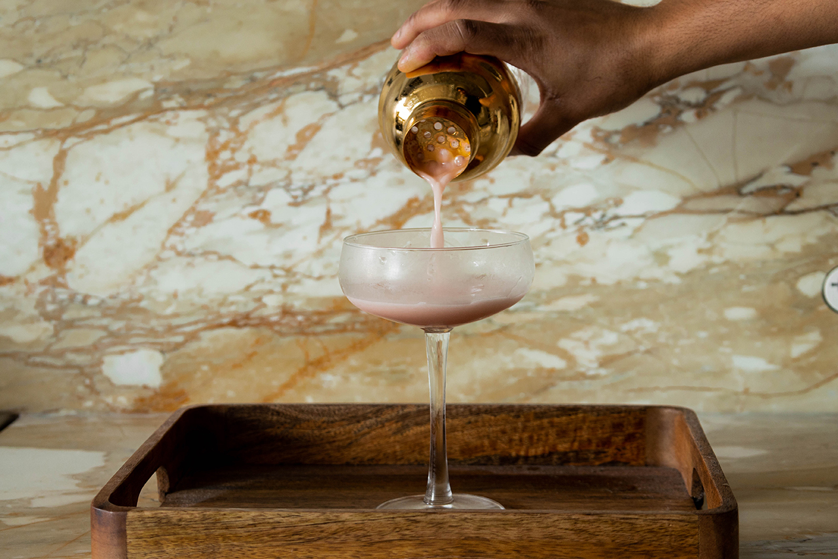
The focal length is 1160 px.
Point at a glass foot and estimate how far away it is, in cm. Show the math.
Position in the image: (455, 504)
Edges: (377, 506), (499, 502)
Span in the image = sqrt((499 - 377)^2 + (506 - 502)^2) = 122 px
True span ≈ 7.3 cm
Distance from the camera = focal length * true span / span in the image = 1160 * 7.3 / 122 = 69.4 cm
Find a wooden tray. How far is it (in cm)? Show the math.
Position in the image: (387, 460)
Edges: (105, 485), (724, 485)
Span in the image = 724 - 105 = 619 px
True span ≈ 38.7 cm
Distance from the camera = focal length * true span / span in the image = 1160 * 38.7 / 619 = 72.5 cm
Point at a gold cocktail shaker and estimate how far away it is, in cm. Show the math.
Position in the image: (452, 111)
Edges: (380, 111), (520, 110)
Span in the image = sqrt((520 - 380)^2 + (111 - 110)^2) = 140 px
True span ≈ 8.1 cm
Distance from the camera = focal length * true span / span in the image = 1160 * 8.1 / 140 = 67.1 cm
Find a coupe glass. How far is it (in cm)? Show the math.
Position in the image: (437, 311)
Edges: (429, 231), (439, 508)
Span in the image = sqrt((439 - 429)^2 + (508 - 231)^2) = 277 px
True span ≈ 15.8 cm
Distance from the camera = focal length * true span / span in the image = 1160 * 15.8 / 277 = 66.2 cm
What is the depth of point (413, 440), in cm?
77.2
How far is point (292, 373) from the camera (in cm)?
89.4
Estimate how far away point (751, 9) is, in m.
0.676
